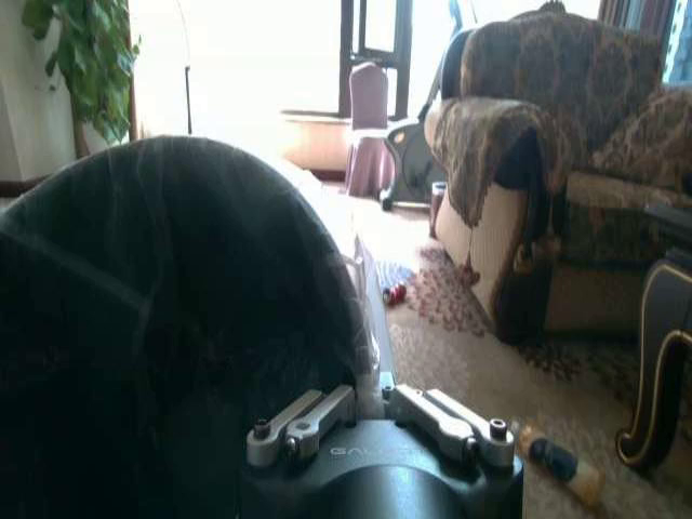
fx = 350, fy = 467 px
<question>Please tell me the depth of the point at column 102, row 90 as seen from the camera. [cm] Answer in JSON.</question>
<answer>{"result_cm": 277.2}</answer>
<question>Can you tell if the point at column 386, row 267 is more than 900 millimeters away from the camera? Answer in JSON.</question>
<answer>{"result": true}</answer>
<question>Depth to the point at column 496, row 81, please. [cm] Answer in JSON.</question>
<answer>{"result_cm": 165.2}</answer>
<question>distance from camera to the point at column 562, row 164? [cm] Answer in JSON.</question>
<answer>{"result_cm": 117.6}</answer>
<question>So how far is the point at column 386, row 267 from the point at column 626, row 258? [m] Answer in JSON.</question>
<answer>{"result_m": 1.042}</answer>
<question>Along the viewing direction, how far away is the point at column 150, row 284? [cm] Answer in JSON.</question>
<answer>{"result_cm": 20.8}</answer>
